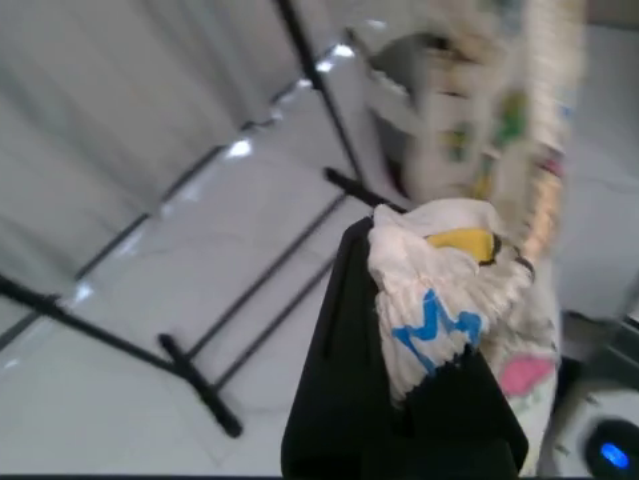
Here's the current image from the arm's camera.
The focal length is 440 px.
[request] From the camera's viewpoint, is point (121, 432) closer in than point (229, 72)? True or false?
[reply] true
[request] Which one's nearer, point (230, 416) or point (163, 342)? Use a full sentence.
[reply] Between point (230, 416) and point (163, 342), the lens is nearest to point (230, 416).
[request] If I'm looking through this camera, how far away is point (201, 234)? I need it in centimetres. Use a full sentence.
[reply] Measured from the camera, point (201, 234) is 150 centimetres away.
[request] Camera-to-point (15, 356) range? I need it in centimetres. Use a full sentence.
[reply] The depth of point (15, 356) is 148 centimetres.
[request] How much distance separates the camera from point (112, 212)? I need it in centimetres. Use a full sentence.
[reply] The camera depth at point (112, 212) is 156 centimetres.
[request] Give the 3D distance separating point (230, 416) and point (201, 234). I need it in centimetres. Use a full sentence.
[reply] Point (201, 234) lies at a distance from point (230, 416) of about 65 centimetres.
